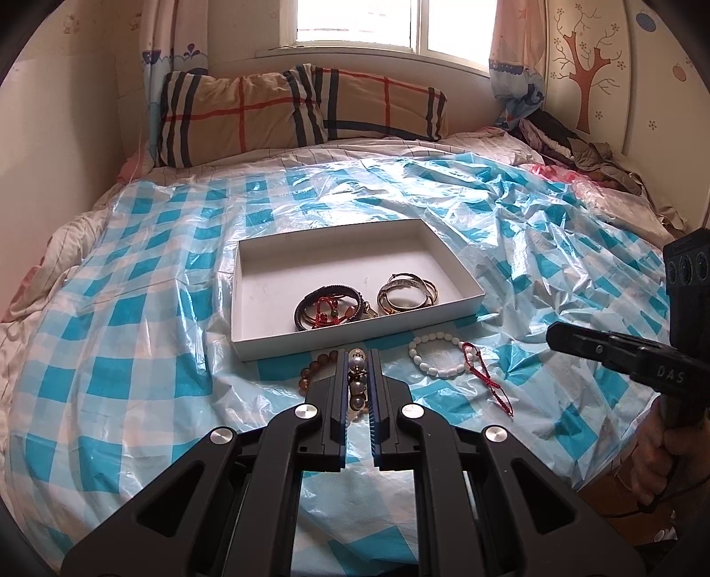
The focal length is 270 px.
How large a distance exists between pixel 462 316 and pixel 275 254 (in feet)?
0.896

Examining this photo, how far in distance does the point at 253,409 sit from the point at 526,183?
2.666 ft

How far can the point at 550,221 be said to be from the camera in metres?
0.493

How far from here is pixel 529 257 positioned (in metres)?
0.378

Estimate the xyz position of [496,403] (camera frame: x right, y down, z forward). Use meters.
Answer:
(0.129, 0.103, 0.205)

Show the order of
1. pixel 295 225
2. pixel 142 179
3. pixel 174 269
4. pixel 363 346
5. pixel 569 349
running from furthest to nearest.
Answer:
pixel 142 179, pixel 295 225, pixel 174 269, pixel 363 346, pixel 569 349

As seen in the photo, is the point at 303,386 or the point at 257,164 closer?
the point at 303,386

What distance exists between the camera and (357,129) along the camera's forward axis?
3.051 ft

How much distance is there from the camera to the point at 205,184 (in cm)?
67.3

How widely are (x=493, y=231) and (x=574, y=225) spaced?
0.968ft

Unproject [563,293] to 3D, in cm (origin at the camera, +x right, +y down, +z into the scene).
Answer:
(31.9, 0.7, 32.5)

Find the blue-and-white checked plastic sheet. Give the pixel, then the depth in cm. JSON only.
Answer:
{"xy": [132, 355], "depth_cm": 23.5}

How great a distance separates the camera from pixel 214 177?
727 millimetres

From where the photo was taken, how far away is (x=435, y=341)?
29.2 cm

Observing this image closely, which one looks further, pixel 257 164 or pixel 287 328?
pixel 257 164

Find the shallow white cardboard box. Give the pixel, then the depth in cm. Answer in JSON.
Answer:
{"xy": [266, 350], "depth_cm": 25.8}

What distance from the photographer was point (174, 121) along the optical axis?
2.224 feet

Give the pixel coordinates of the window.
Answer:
(381, 22)

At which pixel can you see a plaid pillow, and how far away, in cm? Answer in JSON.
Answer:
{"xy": [289, 111], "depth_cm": 80.9}

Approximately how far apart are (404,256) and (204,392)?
1.065ft

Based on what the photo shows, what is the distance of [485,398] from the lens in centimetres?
21.5
